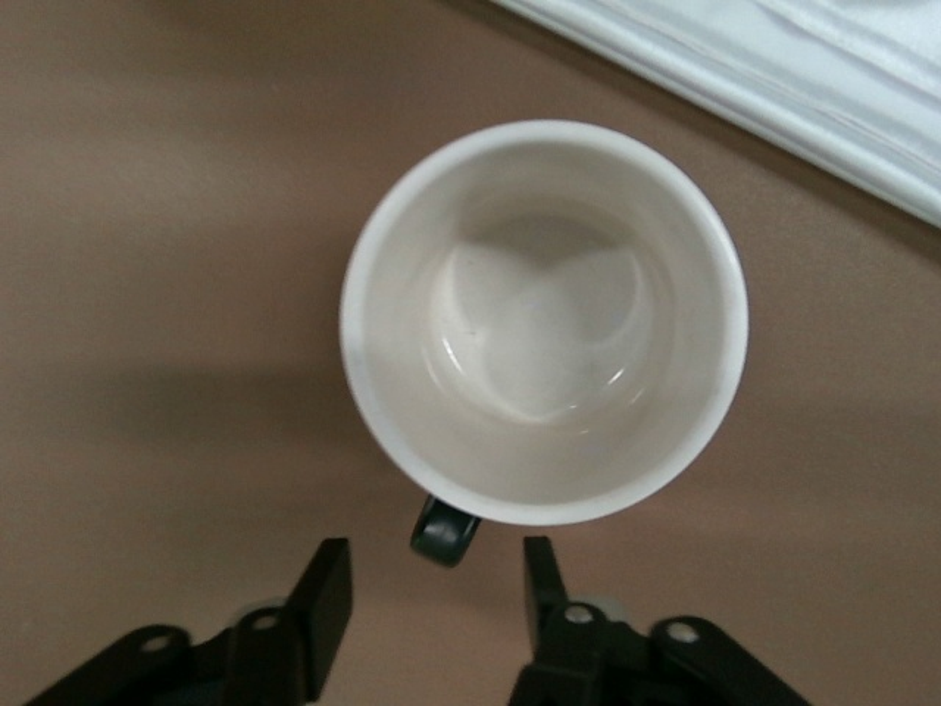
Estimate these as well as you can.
For the fingers to line up with the mug @ <544, 315>, the hand should shift 4 centimetres to the right.
The TCP, moving up or down in the tool frame to center on the mug @ <544, 315>, needs to go 7 centimetres up.
The along-axis distance from the fingertips to the mug @ <544, 315> works out to 4 centimetres.
